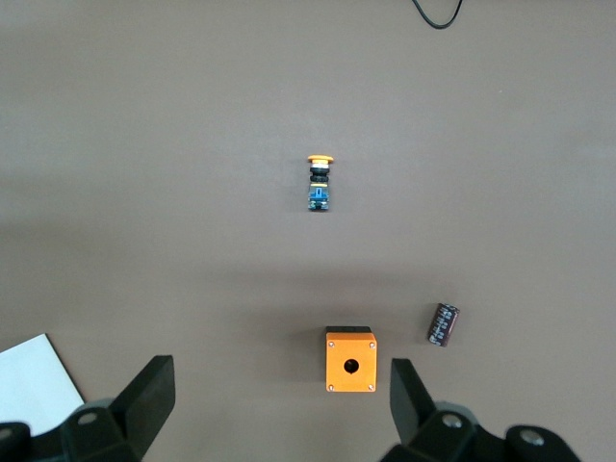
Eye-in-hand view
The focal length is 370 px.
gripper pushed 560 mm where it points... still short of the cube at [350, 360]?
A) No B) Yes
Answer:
A)
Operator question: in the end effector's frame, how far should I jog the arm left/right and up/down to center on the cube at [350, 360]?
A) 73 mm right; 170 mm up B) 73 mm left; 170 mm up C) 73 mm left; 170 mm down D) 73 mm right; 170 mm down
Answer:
D)
